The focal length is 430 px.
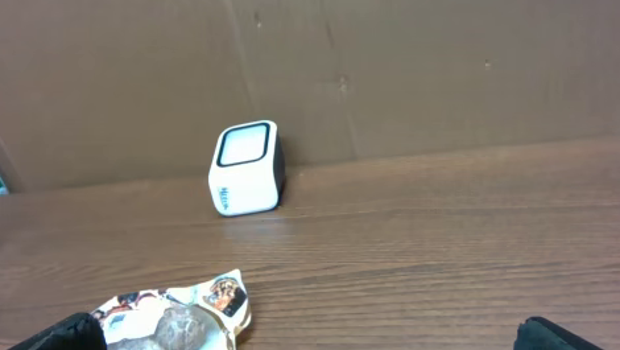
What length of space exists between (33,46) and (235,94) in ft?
1.297

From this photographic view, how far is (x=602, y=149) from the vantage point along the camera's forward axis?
0.505 metres

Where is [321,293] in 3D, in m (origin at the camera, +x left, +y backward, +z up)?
(-0.010, -0.391, -0.109)

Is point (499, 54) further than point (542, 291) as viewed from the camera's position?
Yes

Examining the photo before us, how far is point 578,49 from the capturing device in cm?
50.1

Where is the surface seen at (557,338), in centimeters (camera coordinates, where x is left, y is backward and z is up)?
(-4.6, -7.9, -3.1)

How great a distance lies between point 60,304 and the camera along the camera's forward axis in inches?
18.81

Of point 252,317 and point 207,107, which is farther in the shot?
point 207,107

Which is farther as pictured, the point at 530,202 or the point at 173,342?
the point at 530,202

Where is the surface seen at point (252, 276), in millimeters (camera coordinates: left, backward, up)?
(59, -441, -105)

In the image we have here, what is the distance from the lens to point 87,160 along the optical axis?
2.766 ft

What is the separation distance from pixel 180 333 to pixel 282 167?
1.052 feet

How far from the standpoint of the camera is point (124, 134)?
0.781 m

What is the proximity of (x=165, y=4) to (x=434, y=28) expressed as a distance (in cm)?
39.0

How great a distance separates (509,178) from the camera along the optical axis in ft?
1.626

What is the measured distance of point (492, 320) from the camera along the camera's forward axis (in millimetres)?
317

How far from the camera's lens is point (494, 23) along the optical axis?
515mm

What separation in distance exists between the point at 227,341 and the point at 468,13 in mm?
455

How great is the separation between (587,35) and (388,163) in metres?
0.283

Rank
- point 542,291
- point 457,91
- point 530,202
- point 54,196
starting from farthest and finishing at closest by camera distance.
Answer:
point 54,196 > point 457,91 > point 530,202 > point 542,291

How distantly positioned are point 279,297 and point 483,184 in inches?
10.71

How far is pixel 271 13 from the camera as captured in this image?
1.951ft

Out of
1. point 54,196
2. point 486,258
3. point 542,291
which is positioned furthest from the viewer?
point 54,196
